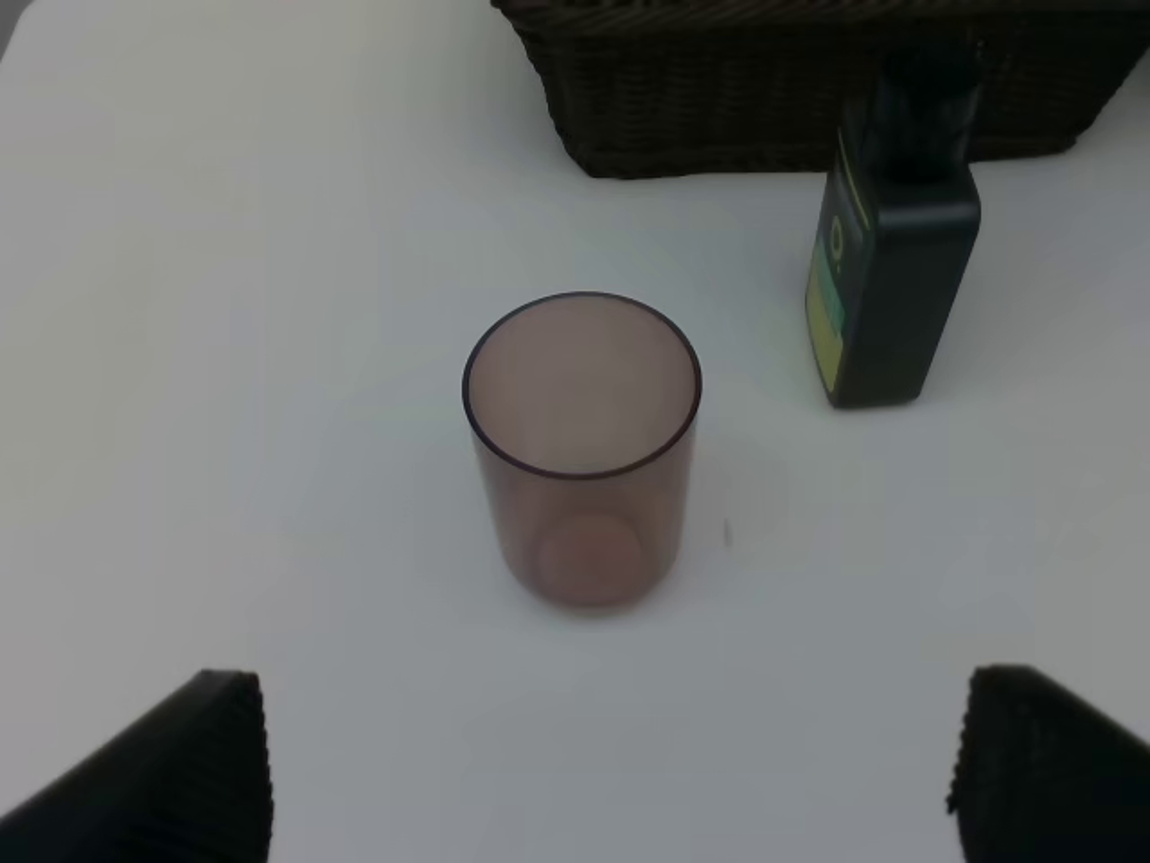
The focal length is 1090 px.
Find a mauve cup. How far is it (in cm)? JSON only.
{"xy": [584, 382], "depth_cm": 35.8}
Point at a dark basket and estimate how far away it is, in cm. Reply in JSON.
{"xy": [665, 88], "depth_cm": 45.1}
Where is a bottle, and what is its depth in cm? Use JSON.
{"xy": [901, 216], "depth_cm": 34.2}
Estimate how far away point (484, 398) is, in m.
0.325
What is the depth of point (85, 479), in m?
0.404
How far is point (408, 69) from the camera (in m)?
0.548
